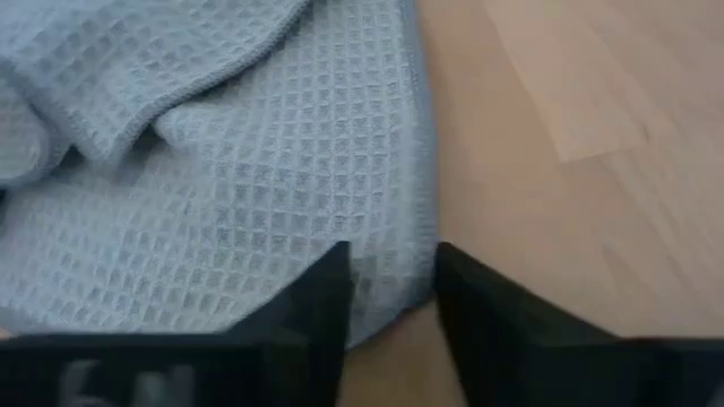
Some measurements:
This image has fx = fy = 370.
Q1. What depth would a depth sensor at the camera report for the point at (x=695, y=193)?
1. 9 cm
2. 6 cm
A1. 1.

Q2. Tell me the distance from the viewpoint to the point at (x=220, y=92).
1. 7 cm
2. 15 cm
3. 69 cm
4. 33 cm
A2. 2.

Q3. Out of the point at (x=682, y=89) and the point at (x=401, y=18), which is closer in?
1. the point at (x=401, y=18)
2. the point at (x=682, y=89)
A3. 2.

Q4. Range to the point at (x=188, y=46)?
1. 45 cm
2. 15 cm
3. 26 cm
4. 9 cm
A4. 2.

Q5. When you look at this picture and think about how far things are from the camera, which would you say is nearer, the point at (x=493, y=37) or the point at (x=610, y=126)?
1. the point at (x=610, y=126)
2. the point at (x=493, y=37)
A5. 1.

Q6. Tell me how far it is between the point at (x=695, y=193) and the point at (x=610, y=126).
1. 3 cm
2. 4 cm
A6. 1.

